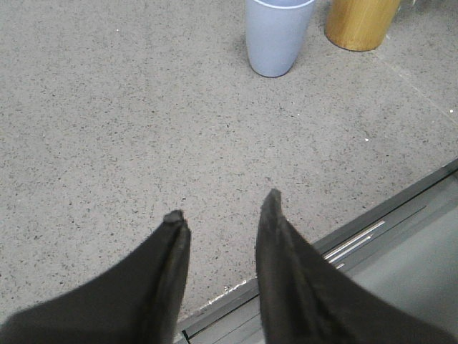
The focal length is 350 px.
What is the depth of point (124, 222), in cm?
33.4
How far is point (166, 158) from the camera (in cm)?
37.5
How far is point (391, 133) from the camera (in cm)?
39.9
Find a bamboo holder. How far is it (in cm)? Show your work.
Pixel: (358, 25)
Opposite edges: (325, 25), (389, 25)
Size in pixels = 389 - 325 = 64 px
Actual size ≈ 8.1 cm
Distance = focal length · actual size / size in pixels = 350 · 8.1 / 64 = 44.3 cm
